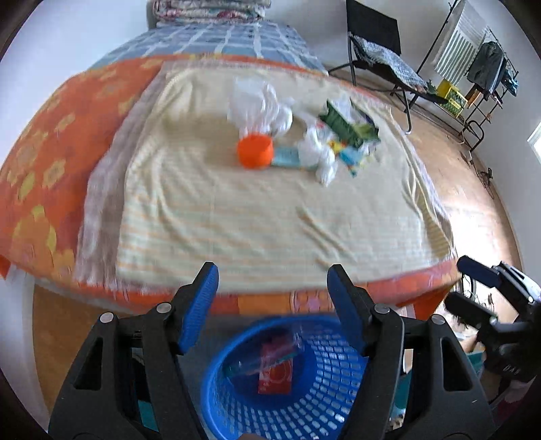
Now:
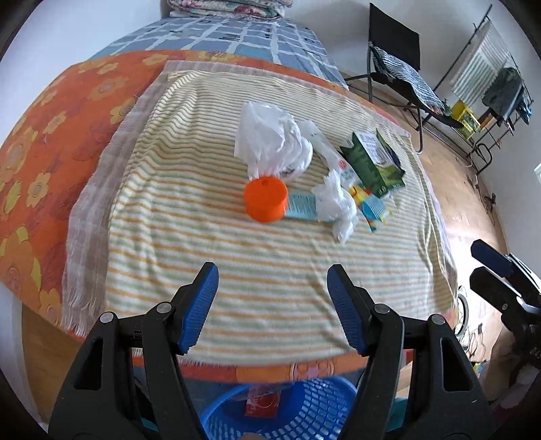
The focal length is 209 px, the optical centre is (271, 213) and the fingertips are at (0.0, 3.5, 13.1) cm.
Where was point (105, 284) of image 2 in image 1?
[119, 229]
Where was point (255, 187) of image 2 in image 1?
[246, 143]
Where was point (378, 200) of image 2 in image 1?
[356, 151]
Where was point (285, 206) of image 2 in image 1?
[271, 156]
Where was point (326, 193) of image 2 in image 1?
[306, 144]
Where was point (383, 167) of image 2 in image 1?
[358, 126]
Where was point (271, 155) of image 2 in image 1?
[256, 115]
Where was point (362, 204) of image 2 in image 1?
[340, 153]
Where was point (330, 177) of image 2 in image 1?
[308, 132]
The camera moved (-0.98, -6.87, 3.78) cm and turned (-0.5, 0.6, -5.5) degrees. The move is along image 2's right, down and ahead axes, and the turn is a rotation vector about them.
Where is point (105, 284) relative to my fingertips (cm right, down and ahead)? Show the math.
Match in image 1: (119, 229)
Lens distortion: too large to triangulate
Estimated depth ≈ 13.6 cm
Right of the camera ≈ -15.0 cm
Down from the camera ≈ 6.4 cm
From the fingertips = (right, down, depth) − fingertips = (-15.0, 6.4, 13.6) − (0.0, 3.5, 13.1) = (-15.0, 2.9, 0.5) cm
Would closing now pinch that exact spot? no
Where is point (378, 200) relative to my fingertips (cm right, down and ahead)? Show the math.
Match in image 1: (356, 151)
Lens distortion: too large to triangulate
Estimated depth ≈ 25.5 cm
Right of the camera ≈ 14.5 cm
Down from the camera ≈ -1.8 cm
From the fingertips = (right, down, depth) − fingertips = (14.5, -1.8, 25.5) − (0.0, 3.5, 13.1) = (14.5, -5.3, 12.4) cm
Would closing now pinch that exact spot? no
